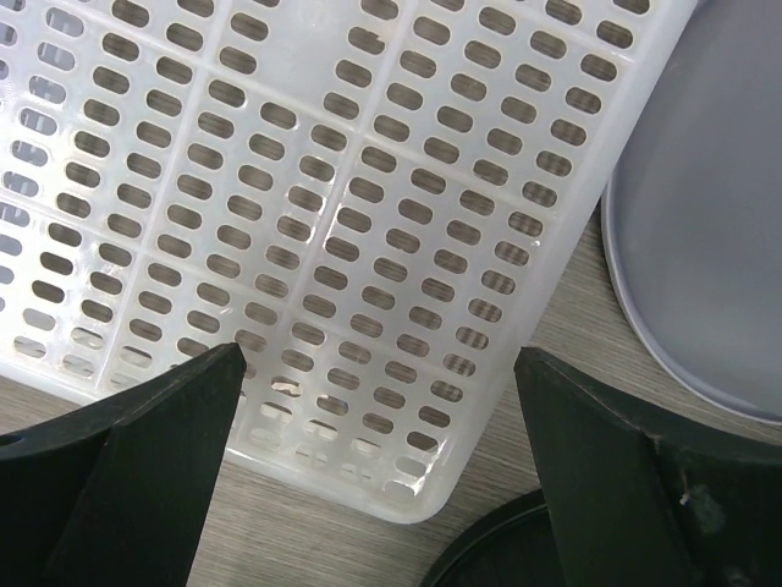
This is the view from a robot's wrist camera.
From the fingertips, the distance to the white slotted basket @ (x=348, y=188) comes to 2 inches.
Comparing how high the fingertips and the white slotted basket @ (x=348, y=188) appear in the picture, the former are lower.
